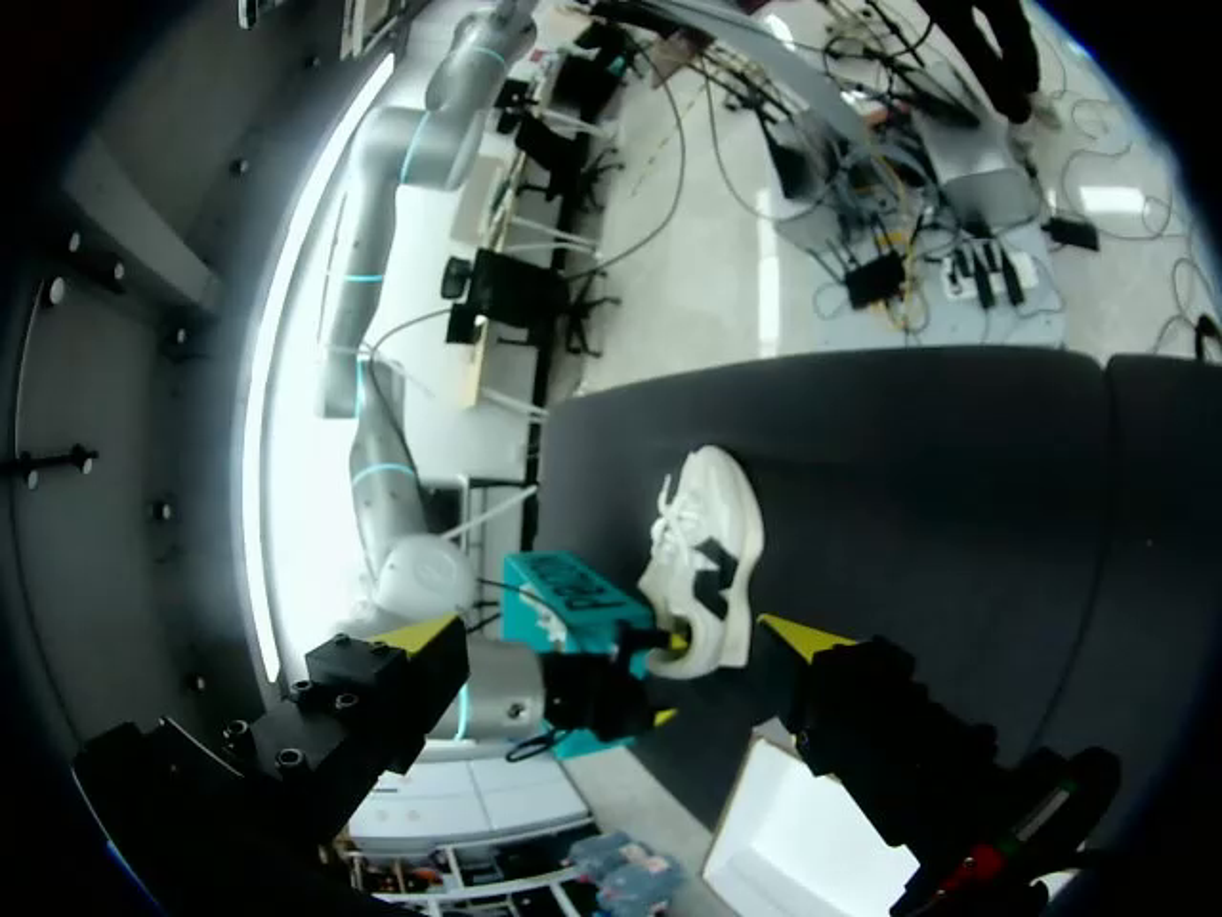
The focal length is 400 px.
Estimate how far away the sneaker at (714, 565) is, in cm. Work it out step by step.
Physical size ≈ 12.6 cm
Opposite edges: (651, 557), (754, 571)
Size in the image = √((754 − 651)² + (571 − 557)²) = 104 px
Depth = focal length × physical size / size in the image = 400 × 12.6 / 104 = 48.5 cm
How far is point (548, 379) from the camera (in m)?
3.418
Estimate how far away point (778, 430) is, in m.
0.444
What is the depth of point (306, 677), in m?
2.600
